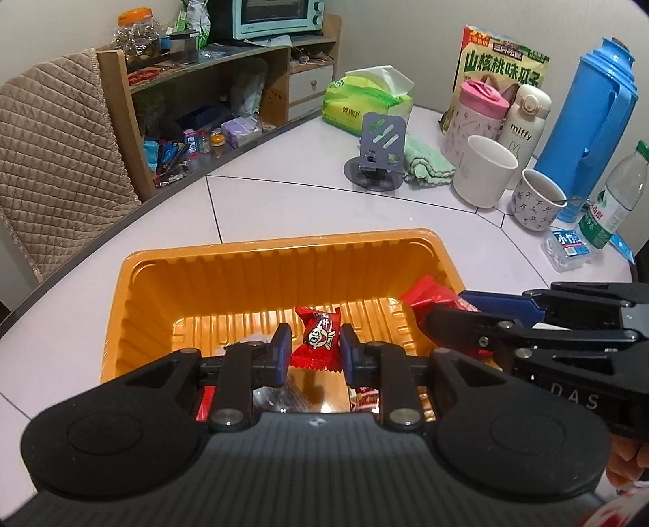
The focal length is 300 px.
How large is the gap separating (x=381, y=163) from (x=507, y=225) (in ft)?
0.708

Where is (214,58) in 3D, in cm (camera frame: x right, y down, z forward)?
(-29.1, -56.1, 69.0)

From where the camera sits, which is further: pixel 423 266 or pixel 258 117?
pixel 258 117

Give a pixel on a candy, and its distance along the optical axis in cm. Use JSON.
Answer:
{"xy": [319, 339], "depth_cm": 14.4}

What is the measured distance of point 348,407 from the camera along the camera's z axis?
0.718ft

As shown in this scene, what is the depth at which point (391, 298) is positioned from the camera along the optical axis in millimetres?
288

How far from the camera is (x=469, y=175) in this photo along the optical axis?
37.6 centimetres

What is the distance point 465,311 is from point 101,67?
924mm

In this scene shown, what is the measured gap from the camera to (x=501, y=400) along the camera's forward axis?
0.058m

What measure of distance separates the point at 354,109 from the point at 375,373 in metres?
0.478

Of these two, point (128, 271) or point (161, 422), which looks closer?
point (161, 422)

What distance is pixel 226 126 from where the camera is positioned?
981 mm

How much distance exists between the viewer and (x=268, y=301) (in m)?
0.266

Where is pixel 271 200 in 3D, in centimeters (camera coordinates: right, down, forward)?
(-5.8, -7.0, 37.5)

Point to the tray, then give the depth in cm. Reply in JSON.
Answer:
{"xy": [280, 260], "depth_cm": 24.0}

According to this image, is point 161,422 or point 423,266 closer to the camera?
point 161,422

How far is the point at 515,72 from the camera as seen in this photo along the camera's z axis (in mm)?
406

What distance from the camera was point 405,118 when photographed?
1.633 feet

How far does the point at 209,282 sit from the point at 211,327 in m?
0.045
